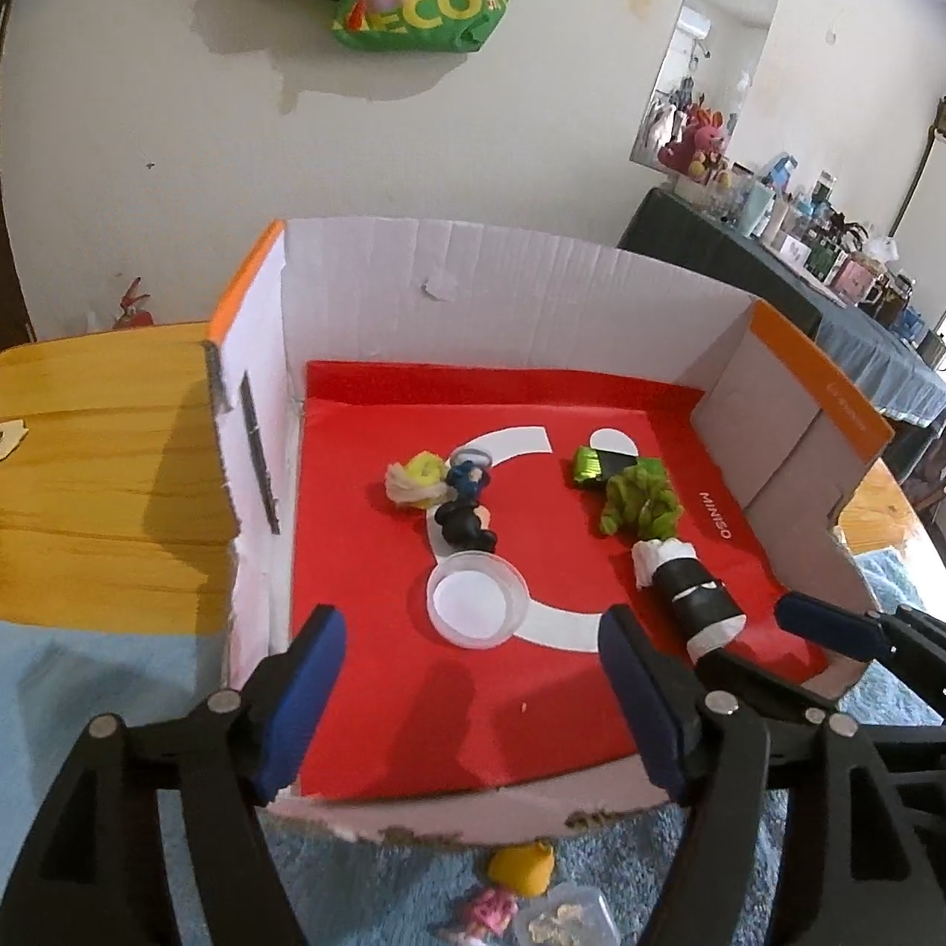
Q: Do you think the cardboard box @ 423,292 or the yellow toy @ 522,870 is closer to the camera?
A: the yellow toy
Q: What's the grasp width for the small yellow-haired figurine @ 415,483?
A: ~3.0 centimeters
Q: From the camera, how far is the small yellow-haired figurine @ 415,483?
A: ~20.0 centimeters
